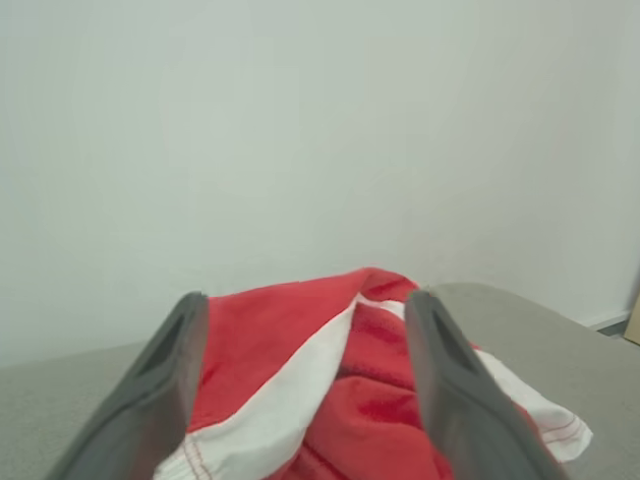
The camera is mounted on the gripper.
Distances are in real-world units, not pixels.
The vector from the point at [472, 239] to the point at [77, 302] has a length of 0.64 m.
In camera coordinates, the point at [325, 235] has a depth of 0.71 m.
The point at [90, 68] is at a depth of 0.50 m.
From where the picture was taken, the point at [425, 102] is about 0.75 m away.
